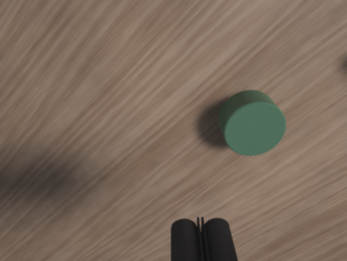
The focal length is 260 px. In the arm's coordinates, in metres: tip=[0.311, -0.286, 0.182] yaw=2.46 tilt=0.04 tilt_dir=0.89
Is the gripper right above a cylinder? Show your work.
Cylinder: at (251, 123)
Going straight down, the gripper lands at: (185, 110)
Gap right in the picture ≈ 0.050 m
Gap up in the picture ≈ 0.000 m
Picture right, in the arm's axes = (cos(yaw), sin(yaw)) = (cos(2.46), sin(2.46)) = (-0.777, 0.630)
Picture up, in the arm's axes = (-sin(yaw), cos(yaw)) = (-0.630, -0.777)
Move = gap right × picture right + gap up × picture up = 0.050 × (-0.777, 0.630) + 0.000 × (-0.630, -0.777) = (-0.039, 0.032) m
New position = tip + move = (0.311, -0.286) + (-0.039, 0.032) = (0.272, -0.254) m
Distance to move = √((-0.039)² + 0.032²) = 0.050 m
Lined up (within 0.02 m)? 0.050 ≥ 0.02, so no
